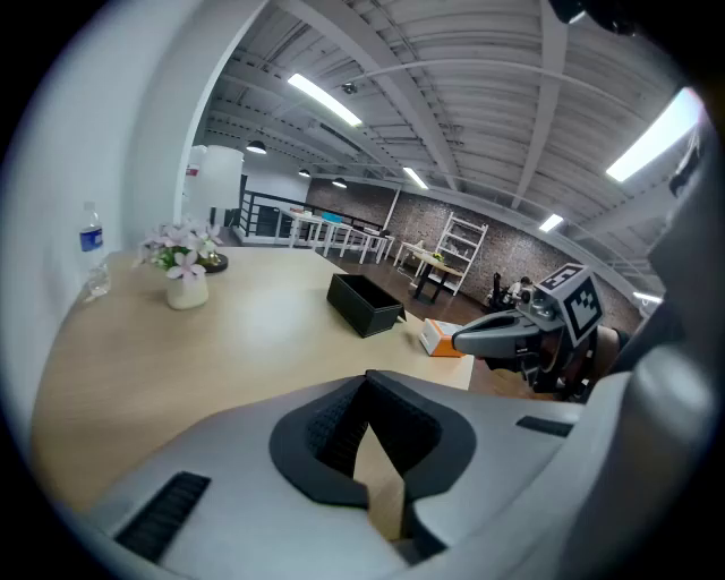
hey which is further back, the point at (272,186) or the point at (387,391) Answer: The point at (272,186) sits farther back.
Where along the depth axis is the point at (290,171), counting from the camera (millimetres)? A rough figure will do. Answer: 5069 mm, roughly.
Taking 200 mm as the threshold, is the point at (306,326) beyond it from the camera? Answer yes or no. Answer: Yes
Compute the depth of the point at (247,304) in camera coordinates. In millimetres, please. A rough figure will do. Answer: The depth is 399 mm.
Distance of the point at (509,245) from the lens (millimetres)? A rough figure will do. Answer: The camera is 3881 mm from the point at (509,245).
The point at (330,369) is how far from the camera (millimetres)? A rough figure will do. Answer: 320 mm from the camera.
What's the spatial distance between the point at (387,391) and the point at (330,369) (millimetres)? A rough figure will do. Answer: My estimate is 275 mm.
